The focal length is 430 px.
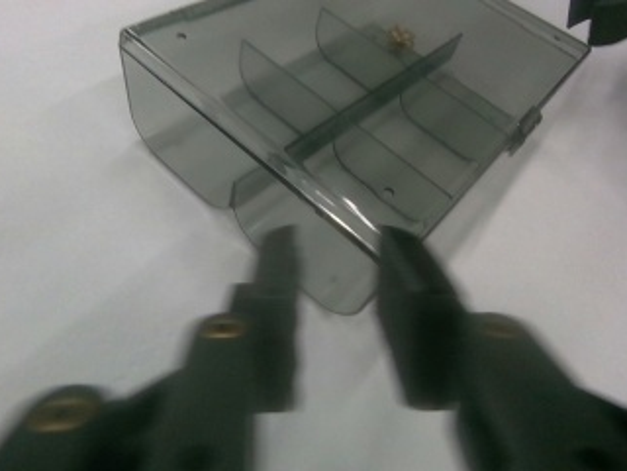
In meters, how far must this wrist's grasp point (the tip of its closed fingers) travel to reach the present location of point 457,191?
0.059

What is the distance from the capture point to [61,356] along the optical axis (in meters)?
0.128

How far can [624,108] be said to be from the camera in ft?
0.984

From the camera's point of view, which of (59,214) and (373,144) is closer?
(59,214)

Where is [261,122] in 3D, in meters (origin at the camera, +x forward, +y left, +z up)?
(0.202, 0.025, 0.054)

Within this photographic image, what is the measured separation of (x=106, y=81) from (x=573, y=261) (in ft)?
0.775

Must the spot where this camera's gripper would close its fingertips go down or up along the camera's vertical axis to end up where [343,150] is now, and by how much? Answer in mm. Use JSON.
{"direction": "up", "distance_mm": 47}

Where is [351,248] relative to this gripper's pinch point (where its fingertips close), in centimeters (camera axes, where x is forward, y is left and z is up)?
(-1.1, -0.4, 0.5)

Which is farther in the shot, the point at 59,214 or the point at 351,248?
the point at 59,214

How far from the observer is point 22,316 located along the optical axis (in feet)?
0.433

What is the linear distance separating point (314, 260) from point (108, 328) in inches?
2.82

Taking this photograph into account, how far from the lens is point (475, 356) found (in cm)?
6.6

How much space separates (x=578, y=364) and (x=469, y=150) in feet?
0.366

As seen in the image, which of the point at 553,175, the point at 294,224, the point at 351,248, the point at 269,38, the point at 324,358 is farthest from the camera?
the point at 553,175

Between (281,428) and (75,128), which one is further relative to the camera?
(75,128)

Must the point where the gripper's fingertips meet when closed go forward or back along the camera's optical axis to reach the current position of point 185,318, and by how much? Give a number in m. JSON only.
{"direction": "forward", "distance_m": 0.031}

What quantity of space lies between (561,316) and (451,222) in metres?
0.060

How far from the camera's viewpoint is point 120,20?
0.222 metres

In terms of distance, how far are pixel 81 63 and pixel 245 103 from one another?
8.0cm

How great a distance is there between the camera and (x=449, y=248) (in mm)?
191

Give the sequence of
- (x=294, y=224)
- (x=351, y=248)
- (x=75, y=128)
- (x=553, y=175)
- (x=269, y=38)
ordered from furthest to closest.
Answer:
(x=553, y=175)
(x=269, y=38)
(x=75, y=128)
(x=294, y=224)
(x=351, y=248)

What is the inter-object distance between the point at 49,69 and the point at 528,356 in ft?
0.724

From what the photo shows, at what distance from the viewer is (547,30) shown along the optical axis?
0.221 m

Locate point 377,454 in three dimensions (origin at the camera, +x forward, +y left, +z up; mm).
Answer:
(136, -20, -70)

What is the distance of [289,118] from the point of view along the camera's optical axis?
20.5 centimetres

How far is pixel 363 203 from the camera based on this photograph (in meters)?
0.190

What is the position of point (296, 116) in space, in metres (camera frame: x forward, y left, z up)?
(0.201, 0.008, 0.056)
